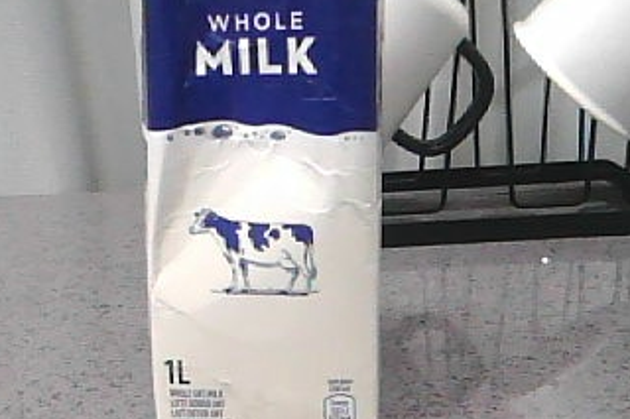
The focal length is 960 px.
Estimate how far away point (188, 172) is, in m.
0.289
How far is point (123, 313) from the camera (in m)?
0.469
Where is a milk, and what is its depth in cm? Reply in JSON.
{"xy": [264, 191], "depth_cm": 28.9}
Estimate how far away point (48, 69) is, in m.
0.685
